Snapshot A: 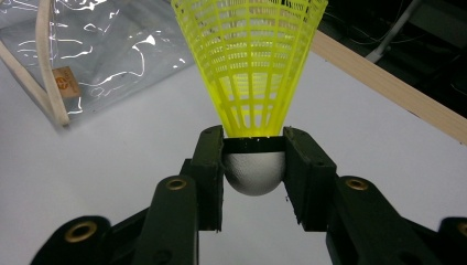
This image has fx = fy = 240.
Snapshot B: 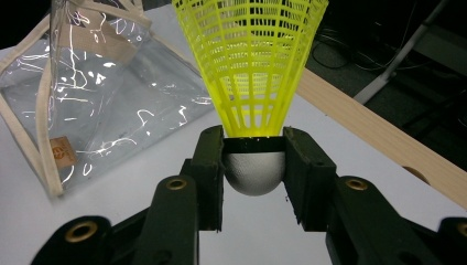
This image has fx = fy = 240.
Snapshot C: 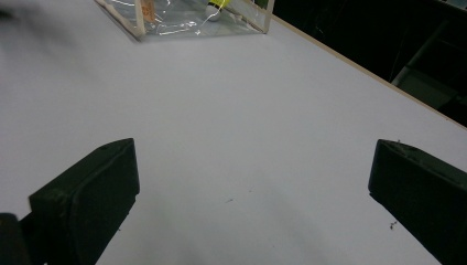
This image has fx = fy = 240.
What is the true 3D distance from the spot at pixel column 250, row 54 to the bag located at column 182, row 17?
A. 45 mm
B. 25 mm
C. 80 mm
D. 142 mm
D. 142 mm
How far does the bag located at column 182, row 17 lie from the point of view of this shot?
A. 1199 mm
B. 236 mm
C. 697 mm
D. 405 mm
D. 405 mm
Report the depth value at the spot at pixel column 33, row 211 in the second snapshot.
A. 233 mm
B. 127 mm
A. 233 mm
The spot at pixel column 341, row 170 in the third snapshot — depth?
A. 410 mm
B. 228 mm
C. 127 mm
B. 228 mm
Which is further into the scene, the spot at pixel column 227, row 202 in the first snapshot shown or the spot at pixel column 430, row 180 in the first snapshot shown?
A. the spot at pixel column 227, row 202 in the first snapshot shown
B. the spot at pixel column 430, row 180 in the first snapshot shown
B. the spot at pixel column 430, row 180 in the first snapshot shown
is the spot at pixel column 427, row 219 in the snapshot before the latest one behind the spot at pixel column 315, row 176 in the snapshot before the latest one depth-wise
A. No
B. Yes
B. Yes
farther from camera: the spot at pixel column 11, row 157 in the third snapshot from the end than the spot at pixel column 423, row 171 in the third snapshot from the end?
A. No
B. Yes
A. No
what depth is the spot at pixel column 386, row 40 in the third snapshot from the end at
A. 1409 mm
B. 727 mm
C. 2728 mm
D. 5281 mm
A. 1409 mm
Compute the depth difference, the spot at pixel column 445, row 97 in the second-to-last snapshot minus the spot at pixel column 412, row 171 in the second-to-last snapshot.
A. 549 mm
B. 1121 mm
B. 1121 mm
